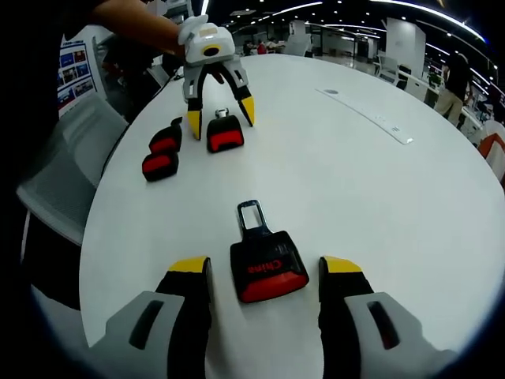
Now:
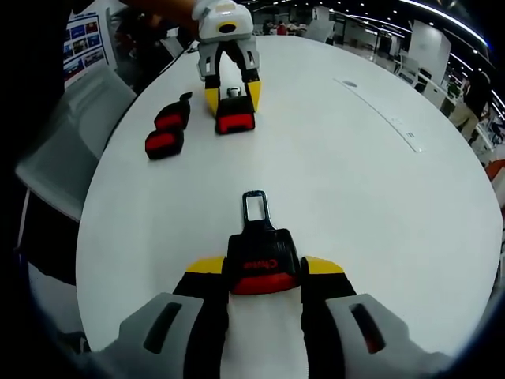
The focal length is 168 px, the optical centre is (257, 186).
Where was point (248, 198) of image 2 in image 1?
[243, 208]
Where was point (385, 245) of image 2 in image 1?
[386, 235]
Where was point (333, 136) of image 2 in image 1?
[320, 142]
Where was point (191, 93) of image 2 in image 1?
[181, 118]
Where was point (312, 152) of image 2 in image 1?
[301, 159]
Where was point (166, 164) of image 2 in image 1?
[163, 185]
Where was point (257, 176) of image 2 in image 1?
[252, 187]
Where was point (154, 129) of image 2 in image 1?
[149, 152]
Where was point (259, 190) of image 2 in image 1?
[253, 200]
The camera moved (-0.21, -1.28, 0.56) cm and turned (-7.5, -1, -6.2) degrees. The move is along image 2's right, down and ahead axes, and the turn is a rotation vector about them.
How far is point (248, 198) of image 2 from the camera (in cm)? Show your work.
In image 1: (243, 208)
Lens distortion: small
With the camera's turn undone = (243, 208) rotated by (7.5, 1, 6.2) degrees = (245, 184)
Disparity in y = 184 - 198 = -14 px
Pixels from centre = 184 - 186 = -2 px
Depth = (focal length * move down - pixels from centre * move ahead) / disparity = (168 * (-1.28) - (-2) * 0.56) / (-14) = (-215.04 - (-1.12)) / (-14) = -213.92 / (-14) = 15.3 cm
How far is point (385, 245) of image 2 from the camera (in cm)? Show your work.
In image 1: (386, 235)
Lens distortion: too large to triangulate
Estimated depth ≈ 12.2 cm
